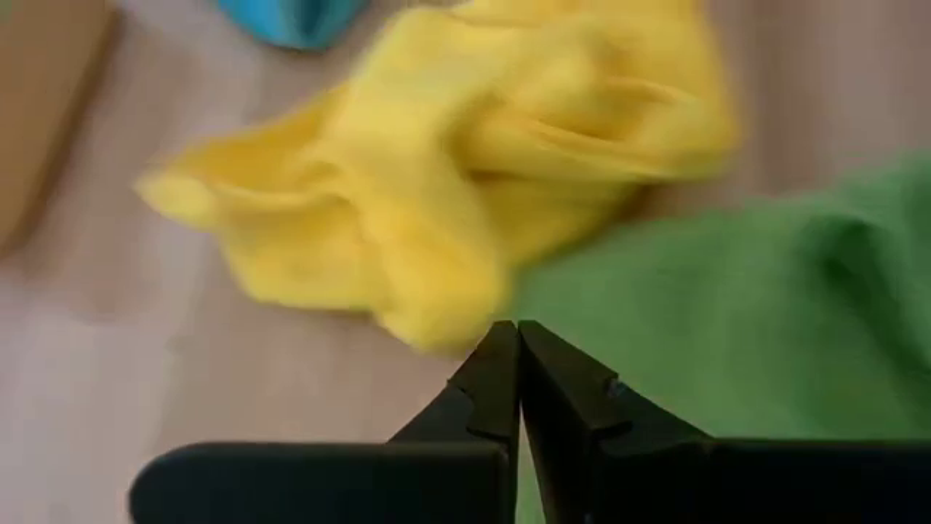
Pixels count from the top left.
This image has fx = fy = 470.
Looking at the picture, is the green towel near (751, 310) to the right or to the left of the fingertips?
right

Find the sky blue towel near (301, 24) in the image. Is the green towel near (751, 310) to the right or left of it?
right

Against the green towel near (751, 310), is the sky blue towel near (301, 24) nearer to or farther from the camera? Reply closer or farther.
farther

Which direction on screen, down or up, brings the sky blue towel near (301, 24) to the green towel near (751, 310)?
down

